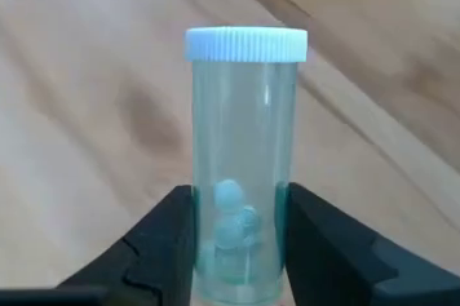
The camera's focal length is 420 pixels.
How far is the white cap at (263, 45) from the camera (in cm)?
9.1
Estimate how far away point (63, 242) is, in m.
0.179
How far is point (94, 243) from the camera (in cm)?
17.3
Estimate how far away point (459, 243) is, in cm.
12.7
